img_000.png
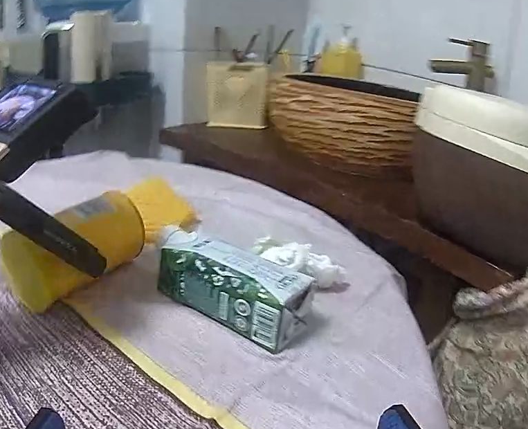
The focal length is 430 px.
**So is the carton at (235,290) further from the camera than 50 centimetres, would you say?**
No.

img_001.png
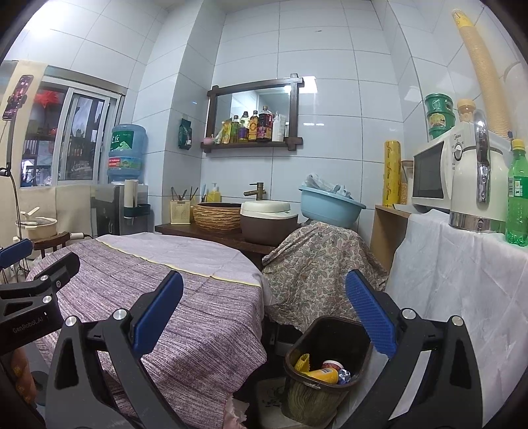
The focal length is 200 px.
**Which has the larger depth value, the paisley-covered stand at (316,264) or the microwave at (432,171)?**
The paisley-covered stand.

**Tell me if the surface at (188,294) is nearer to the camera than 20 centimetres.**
No.

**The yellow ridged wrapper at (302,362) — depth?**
47.9 centimetres.

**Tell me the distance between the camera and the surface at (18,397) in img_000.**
22.3 centimetres.

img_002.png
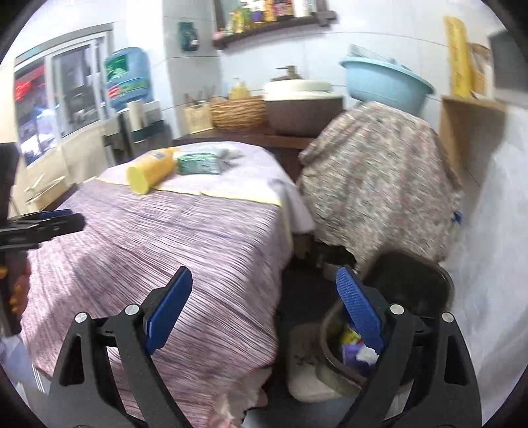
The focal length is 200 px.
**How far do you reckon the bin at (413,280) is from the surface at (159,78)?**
143.5 centimetres.

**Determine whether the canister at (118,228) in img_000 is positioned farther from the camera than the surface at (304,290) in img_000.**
Yes.

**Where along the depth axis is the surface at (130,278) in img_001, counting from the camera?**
44.3 centimetres.

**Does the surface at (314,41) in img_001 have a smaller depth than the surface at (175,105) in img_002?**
No.

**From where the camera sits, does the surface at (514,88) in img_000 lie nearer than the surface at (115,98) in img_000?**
Yes.

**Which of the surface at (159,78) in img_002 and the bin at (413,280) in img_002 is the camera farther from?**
The surface at (159,78) in img_002.

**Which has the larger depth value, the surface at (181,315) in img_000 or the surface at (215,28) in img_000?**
The surface at (215,28) in img_000.

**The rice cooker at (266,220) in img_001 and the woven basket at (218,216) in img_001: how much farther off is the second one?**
16.4 centimetres.

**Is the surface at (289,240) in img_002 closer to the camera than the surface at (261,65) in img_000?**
Yes.

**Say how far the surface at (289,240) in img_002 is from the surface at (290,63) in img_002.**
101.3 centimetres.

